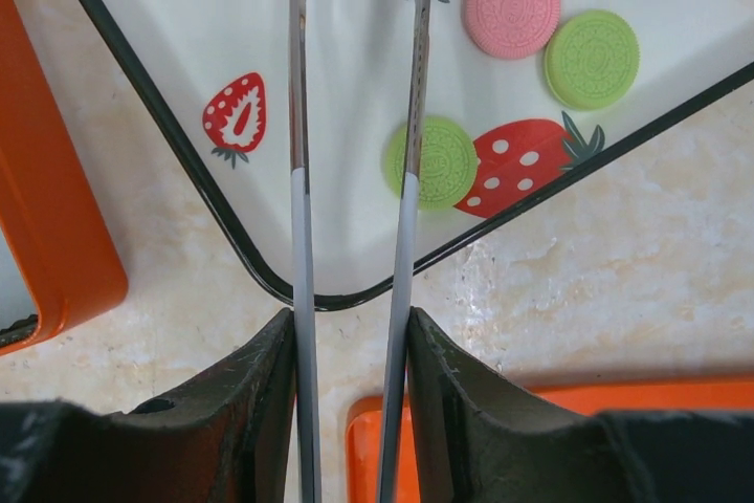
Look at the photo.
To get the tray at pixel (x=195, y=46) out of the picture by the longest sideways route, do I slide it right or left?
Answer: right
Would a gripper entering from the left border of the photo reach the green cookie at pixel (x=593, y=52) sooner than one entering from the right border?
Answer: no
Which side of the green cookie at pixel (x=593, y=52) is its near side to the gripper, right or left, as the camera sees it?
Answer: left
